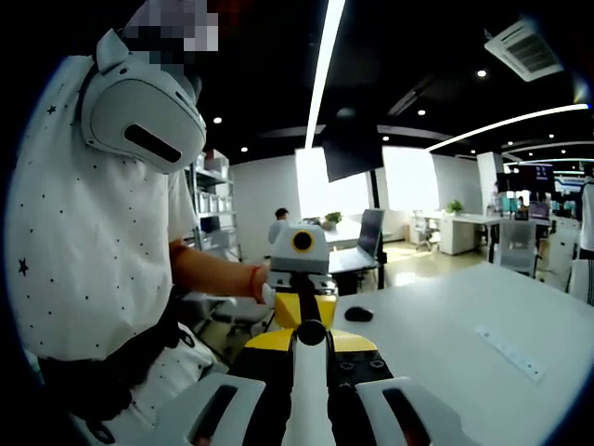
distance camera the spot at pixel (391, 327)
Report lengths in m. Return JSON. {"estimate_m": 0.530}
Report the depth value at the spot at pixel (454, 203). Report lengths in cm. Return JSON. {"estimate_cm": 343.2}
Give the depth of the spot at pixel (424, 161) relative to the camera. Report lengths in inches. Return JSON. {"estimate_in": 173.9}
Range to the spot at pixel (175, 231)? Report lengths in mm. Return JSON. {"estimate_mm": 310}
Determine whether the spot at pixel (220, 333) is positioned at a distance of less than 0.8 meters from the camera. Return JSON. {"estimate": false}
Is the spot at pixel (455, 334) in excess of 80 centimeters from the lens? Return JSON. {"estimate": false}
